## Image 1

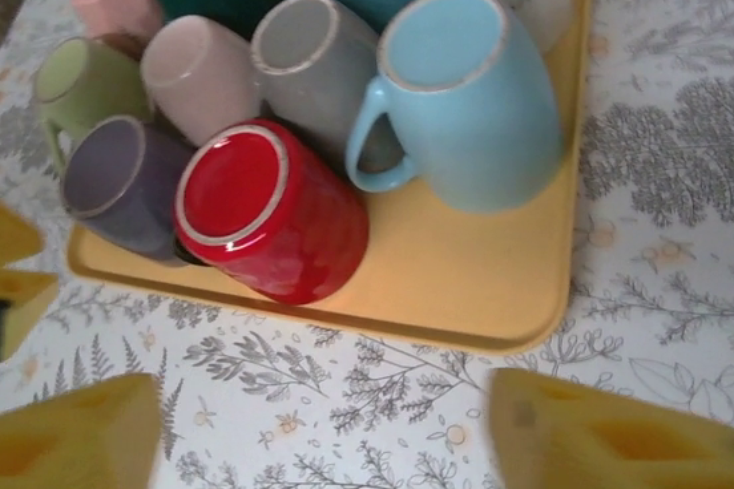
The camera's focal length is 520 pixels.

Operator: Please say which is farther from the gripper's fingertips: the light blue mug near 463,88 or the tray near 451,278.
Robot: The tray
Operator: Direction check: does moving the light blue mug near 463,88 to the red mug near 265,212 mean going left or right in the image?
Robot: Left
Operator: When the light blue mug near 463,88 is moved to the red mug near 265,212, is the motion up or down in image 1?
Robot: Down
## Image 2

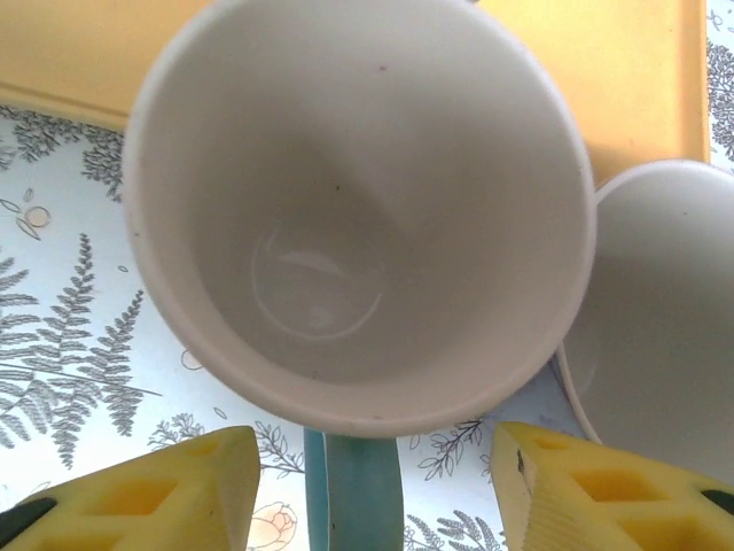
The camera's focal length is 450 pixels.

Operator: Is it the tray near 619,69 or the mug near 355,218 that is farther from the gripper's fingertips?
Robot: The tray
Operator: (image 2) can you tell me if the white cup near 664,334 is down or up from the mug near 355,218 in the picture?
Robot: Down
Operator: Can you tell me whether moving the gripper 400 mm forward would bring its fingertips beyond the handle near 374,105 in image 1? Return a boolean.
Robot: True
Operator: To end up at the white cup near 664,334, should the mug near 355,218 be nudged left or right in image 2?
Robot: Right
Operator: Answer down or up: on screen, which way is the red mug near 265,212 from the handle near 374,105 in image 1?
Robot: Down
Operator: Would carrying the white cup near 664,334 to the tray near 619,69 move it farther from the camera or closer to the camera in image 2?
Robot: Farther
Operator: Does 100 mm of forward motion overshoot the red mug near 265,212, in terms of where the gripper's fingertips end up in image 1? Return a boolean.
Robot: False
